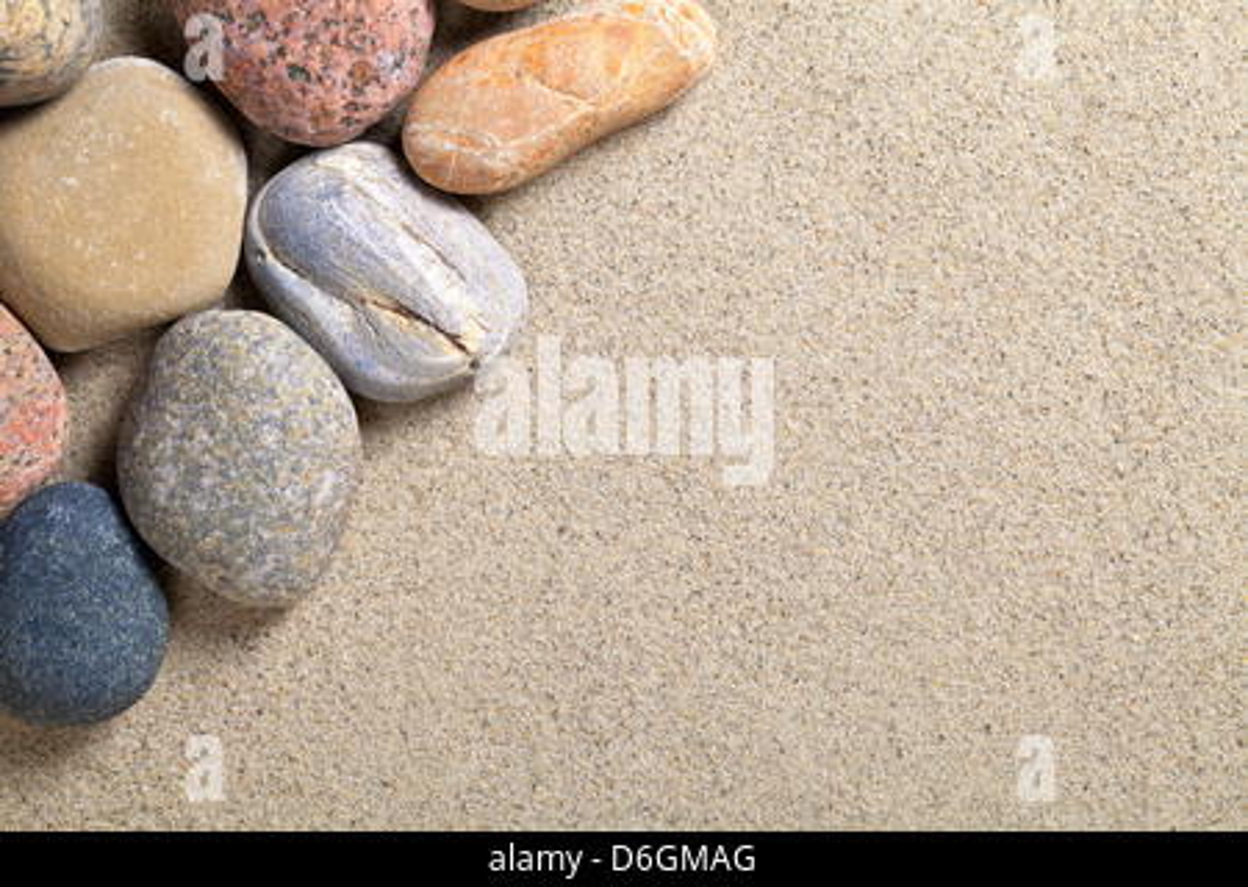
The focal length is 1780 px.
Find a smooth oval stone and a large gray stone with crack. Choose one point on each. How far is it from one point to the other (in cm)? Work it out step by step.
Smooth oval stone: at (239, 455), depth ≈ 28.8 cm
Large gray stone with crack: at (384, 273), depth ≈ 29.3 cm
Gap in the image plane ≈ 3.8 cm
Depth gap = 29.3 − 28.8 = 0.5 cm
Straight-line distance = √(gap in the image plane² + depth gap²) = √(3.8² + 0.5²) = 3.8 cm
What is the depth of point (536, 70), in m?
0.295
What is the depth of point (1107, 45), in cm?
30.8
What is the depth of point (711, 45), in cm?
30.2
